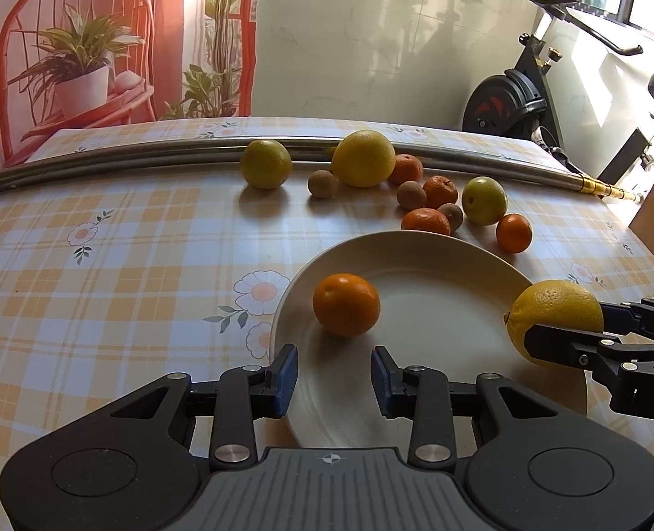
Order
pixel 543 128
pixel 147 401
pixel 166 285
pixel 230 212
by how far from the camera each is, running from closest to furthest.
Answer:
pixel 147 401
pixel 166 285
pixel 230 212
pixel 543 128

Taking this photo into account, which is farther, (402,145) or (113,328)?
(402,145)

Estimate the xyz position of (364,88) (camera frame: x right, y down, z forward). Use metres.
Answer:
(0.162, -0.773, 1.341)

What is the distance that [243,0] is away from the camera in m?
0.830

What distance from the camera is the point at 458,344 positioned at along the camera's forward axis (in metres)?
0.206

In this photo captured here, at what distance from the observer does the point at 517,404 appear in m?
0.078

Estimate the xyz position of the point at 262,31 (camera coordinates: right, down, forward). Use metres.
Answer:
(-0.253, -0.911, 1.076)

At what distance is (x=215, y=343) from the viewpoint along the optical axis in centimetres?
19.1

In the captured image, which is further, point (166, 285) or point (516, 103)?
point (516, 103)

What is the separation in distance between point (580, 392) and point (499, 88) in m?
1.353

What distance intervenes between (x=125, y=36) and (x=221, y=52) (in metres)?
0.400

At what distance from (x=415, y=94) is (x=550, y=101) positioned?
0.656 m

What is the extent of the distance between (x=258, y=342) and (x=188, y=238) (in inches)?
4.39

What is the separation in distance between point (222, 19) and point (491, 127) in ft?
3.477

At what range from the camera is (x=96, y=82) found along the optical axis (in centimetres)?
51.2

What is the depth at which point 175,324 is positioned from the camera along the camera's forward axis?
196 millimetres

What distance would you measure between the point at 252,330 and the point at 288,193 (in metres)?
0.154

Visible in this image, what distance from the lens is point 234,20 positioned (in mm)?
841

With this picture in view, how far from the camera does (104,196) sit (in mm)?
283

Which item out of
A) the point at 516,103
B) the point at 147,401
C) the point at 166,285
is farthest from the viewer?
the point at 516,103

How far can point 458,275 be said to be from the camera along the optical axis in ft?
0.799

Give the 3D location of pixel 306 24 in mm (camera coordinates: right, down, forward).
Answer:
(-82, -952, 1095)

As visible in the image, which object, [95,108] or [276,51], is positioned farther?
[276,51]
